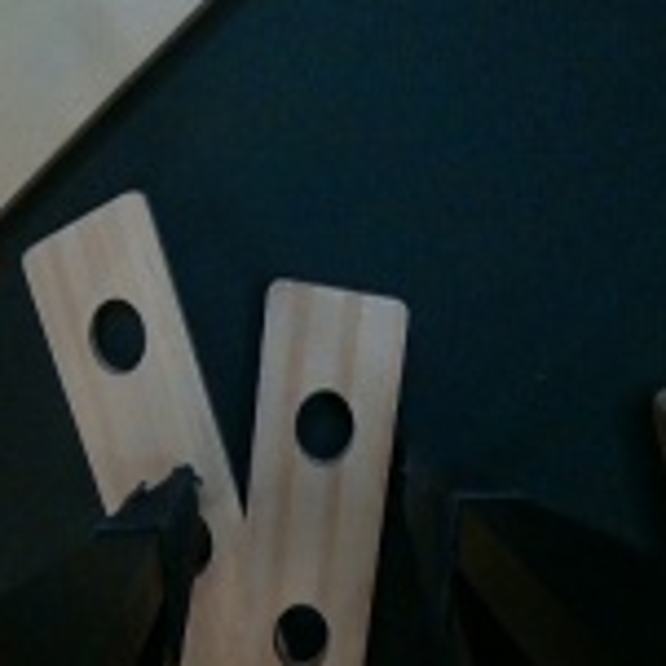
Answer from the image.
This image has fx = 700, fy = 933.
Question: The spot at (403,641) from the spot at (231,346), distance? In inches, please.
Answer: 2.4 inches

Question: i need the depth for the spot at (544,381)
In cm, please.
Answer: 14.0 centimetres

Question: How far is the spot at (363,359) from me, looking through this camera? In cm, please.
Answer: 13.5 centimetres

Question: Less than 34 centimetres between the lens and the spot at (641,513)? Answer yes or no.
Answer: Yes

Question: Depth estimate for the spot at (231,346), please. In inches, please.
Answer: 5.4 inches

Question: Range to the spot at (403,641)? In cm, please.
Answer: 14.7 centimetres

